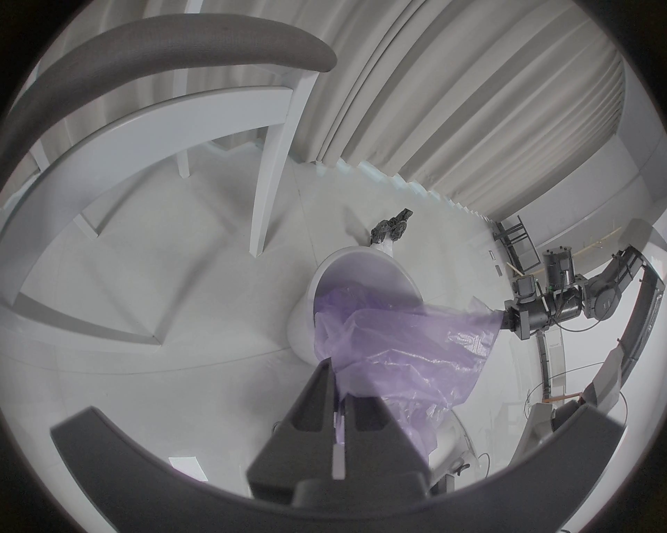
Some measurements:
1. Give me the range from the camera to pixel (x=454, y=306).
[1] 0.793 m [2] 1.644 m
[1] 0.793 m
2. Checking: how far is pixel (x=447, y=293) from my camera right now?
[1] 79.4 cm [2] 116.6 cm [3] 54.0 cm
[1] 79.4 cm
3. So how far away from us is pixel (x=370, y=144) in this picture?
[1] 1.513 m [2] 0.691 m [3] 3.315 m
[2] 0.691 m
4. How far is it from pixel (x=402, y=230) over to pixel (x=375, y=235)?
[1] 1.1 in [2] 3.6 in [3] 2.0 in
[2] 3.6 in
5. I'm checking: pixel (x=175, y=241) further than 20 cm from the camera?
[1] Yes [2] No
[1] Yes
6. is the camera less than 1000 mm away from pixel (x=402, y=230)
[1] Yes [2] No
[1] Yes
